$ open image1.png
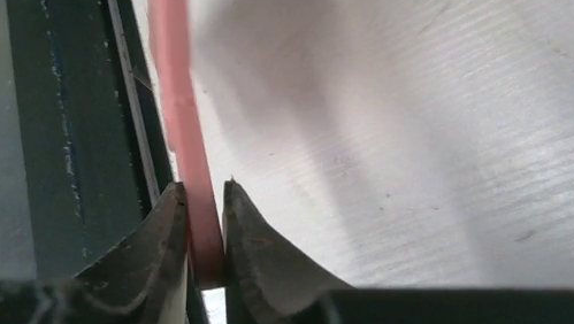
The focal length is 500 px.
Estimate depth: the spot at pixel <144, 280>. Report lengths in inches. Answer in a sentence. The camera sees the spot at pixel <144, 280> at a depth of 3.1 inches.
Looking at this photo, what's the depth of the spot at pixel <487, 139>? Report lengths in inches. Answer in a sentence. The spot at pixel <487, 139> appears at a camera distance of 8.7 inches.
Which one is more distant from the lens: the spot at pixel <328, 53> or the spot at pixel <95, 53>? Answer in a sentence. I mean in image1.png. Comparing the spot at pixel <328, 53> with the spot at pixel <95, 53>, the object at greater depth is the spot at pixel <95, 53>.
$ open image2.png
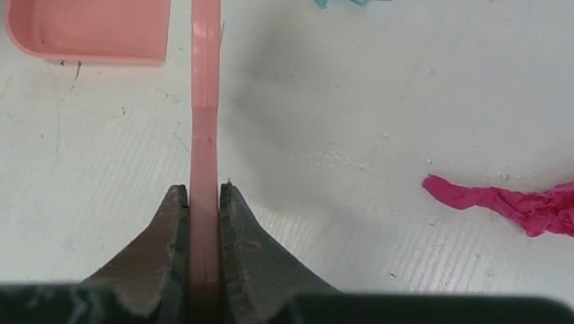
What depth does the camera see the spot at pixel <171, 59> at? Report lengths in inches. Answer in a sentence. The spot at pixel <171, 59> is at a depth of 14.0 inches.
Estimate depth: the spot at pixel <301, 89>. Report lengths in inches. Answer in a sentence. The estimated depth of the spot at pixel <301, 89> from the camera is 13.3 inches.
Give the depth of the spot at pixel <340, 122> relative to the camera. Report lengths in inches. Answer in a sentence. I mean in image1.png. The z-distance from the camera to the spot at pixel <340, 122> is 10.1 inches.
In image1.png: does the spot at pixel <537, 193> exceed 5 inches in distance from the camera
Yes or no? yes
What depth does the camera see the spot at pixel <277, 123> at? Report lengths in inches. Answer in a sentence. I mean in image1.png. From the lens, the spot at pixel <277, 123> is about 10.8 inches away.
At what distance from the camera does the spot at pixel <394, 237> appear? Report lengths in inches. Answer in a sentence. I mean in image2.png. The camera's distance to the spot at pixel <394, 237> comes out to 12.4 inches.
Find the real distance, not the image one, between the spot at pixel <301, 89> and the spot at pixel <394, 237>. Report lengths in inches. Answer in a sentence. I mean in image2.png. distance from the spot at pixel <301, 89> to the spot at pixel <394, 237> is roughly 4.4 inches
